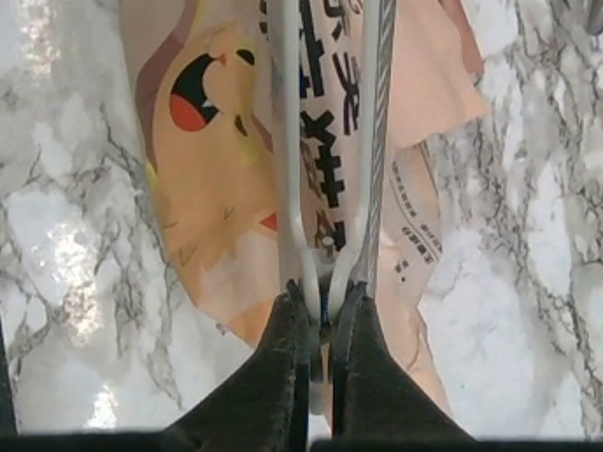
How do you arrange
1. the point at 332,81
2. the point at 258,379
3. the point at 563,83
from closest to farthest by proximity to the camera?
the point at 258,379 < the point at 332,81 < the point at 563,83

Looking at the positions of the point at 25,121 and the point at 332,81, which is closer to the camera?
the point at 332,81

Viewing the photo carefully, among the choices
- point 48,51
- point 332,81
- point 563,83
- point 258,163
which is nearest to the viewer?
point 332,81

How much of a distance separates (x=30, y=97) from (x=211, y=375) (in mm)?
165

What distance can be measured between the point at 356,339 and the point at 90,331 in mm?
271

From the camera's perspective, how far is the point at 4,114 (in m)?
0.339

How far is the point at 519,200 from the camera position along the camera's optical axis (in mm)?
369

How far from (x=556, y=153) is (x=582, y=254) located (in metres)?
0.061

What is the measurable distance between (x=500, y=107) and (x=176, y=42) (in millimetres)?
185

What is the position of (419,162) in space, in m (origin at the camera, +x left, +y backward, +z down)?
(-0.048, -0.277, -0.026)

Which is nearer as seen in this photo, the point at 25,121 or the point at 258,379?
the point at 258,379

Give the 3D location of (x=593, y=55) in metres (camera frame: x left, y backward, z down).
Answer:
(-0.159, -0.361, -0.093)

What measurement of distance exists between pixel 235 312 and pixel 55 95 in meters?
0.156

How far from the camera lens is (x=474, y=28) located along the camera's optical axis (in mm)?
352

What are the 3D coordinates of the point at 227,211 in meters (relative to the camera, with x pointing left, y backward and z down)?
(0.027, -0.259, -0.006)

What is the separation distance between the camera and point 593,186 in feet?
1.222

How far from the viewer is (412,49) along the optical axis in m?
0.242

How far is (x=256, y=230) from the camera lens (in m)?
0.251

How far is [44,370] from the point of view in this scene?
360mm

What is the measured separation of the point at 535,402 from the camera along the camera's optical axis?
1.276 feet

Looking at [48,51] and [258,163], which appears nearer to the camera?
[258,163]

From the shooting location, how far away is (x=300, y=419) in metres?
0.087

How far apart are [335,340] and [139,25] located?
19.3cm
